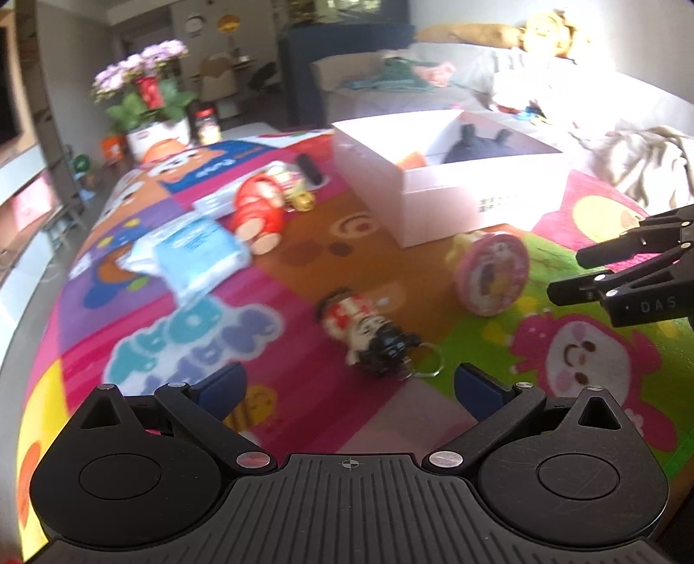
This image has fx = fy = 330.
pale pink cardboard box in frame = Y
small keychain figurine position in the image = (370, 329)
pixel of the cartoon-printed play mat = (304, 268)
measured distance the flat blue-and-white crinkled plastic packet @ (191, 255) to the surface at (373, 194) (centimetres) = 17.1
